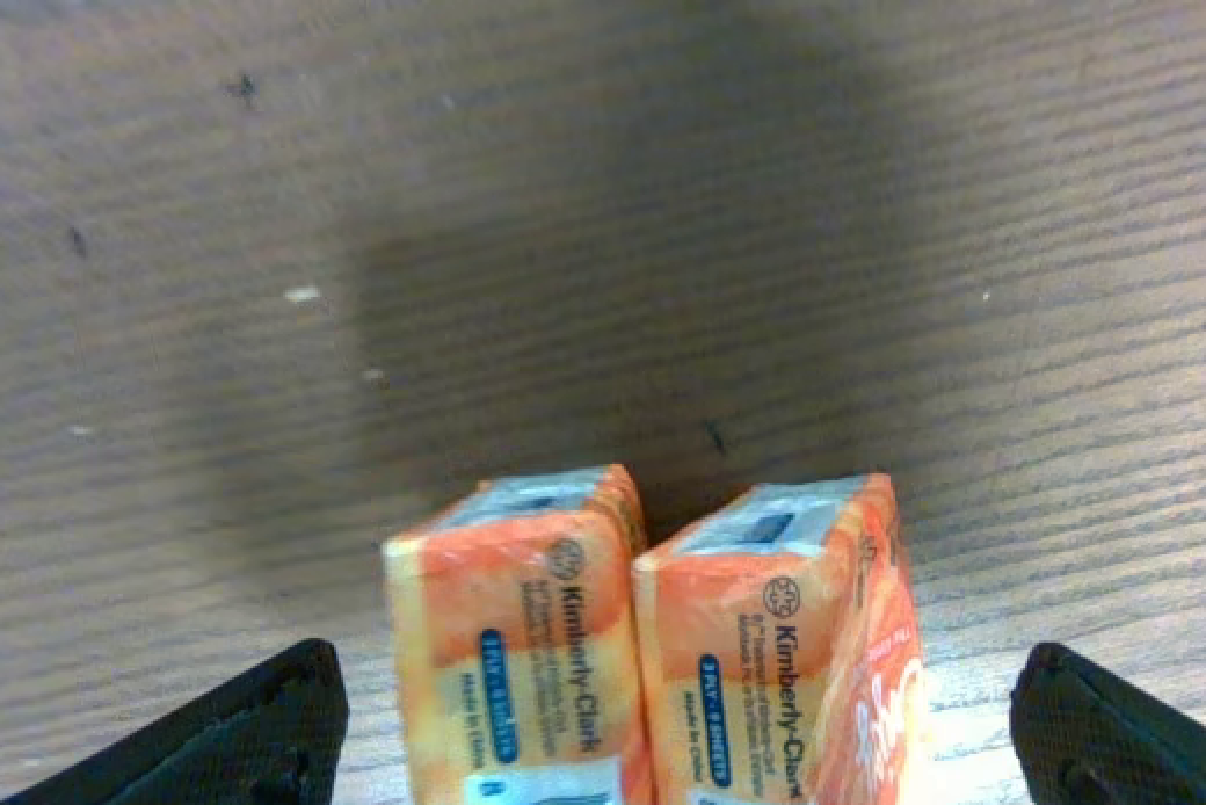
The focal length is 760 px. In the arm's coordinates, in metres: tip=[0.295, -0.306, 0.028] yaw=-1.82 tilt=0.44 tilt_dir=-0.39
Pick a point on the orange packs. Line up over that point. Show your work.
Orange packs: at (773, 627)
Where the gripper would land: (664, 684)
Offset right in the picture ≈ 0.010 m
Offset up in the picture ≈ 0.013 m
Picture right, in the arm's axes = (cos(yaw), sin(yaw)) = (cos(-1.82), sin(-1.82)) = (-0.247, -0.969)
Picture up, in the arm's axes = (-sin(yaw), cos(yaw)) = (0.969, -0.247)
Move = offset right * picture right + offset up * picture up = 0.010 * (-0.247, -0.969) + 0.013 * (0.969, -0.247) = (0.010, -0.013) m
New position = tip + move = (0.295, -0.306) + (0.010, -0.013) = (0.305, -0.319) m
Length of the move = sqrt(0.010^2 + (-0.013)^2) = 0.016 m
Lined up before moving (within 0.02 m)? 0.016 < 0.02, so yes
